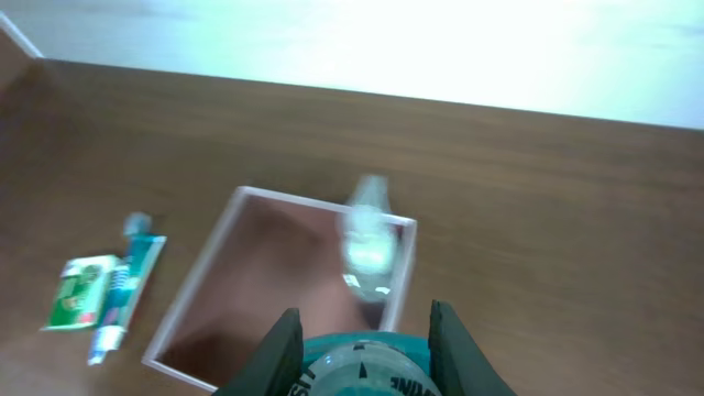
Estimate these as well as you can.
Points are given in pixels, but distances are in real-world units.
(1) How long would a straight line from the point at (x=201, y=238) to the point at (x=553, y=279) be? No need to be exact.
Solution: 434 mm.
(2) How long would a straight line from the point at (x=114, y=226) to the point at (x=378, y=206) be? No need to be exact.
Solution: 437 mm.
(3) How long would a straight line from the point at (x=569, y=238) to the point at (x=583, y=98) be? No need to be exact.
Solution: 206 mm.
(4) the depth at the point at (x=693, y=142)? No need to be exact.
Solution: 458 mm.
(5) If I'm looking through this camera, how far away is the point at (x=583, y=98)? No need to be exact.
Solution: 482 mm.
